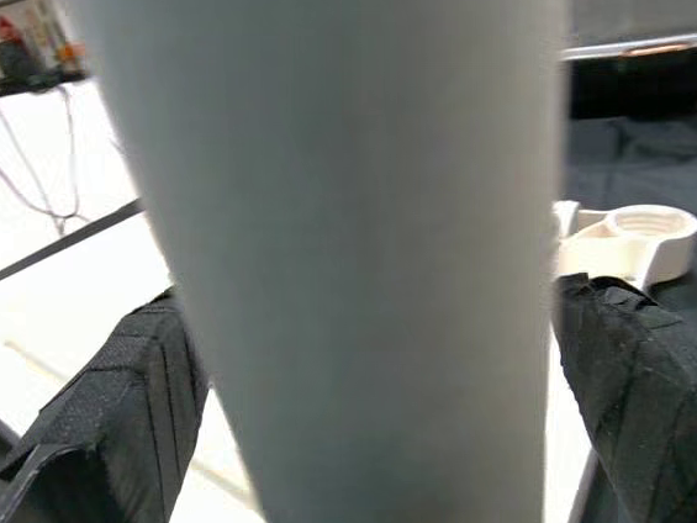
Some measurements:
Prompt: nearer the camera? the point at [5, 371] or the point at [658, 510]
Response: The point at [658, 510].

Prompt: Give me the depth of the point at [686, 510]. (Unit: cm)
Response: 6.5cm.

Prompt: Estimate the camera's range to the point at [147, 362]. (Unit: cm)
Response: 7.2cm.

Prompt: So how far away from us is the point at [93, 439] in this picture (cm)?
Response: 5.9cm.

